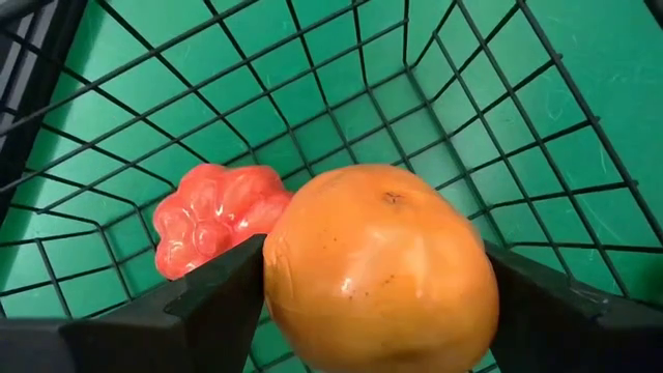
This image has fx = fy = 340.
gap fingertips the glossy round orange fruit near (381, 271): 4 cm.
